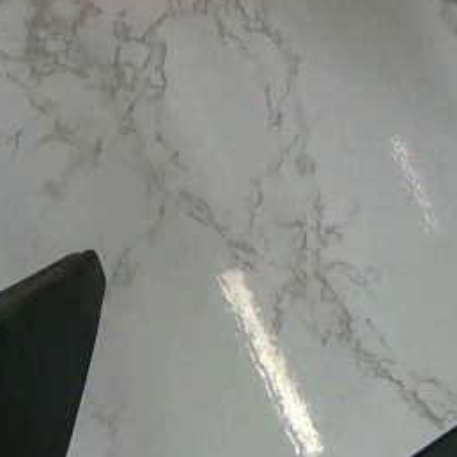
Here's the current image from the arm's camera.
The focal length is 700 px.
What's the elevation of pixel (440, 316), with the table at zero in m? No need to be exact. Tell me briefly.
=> It's 0.00 m up.
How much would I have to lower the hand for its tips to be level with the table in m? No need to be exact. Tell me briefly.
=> The tips are 0.21 m up.
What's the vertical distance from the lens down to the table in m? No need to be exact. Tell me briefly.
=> The camera is at 0.35 m.
